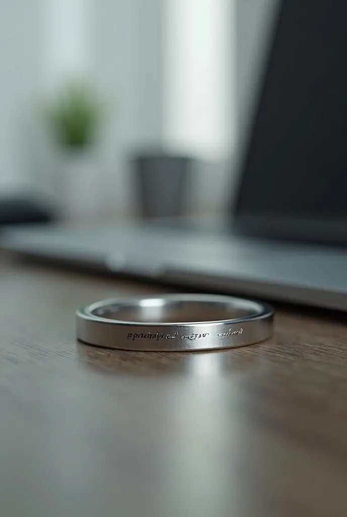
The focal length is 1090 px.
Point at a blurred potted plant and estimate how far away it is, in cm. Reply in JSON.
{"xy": [76, 147], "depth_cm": 110.1}
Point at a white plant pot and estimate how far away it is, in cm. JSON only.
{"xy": [80, 186], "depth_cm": 106.3}
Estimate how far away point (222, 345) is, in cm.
45.3
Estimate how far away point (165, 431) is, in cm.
41.2
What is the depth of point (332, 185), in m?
0.589
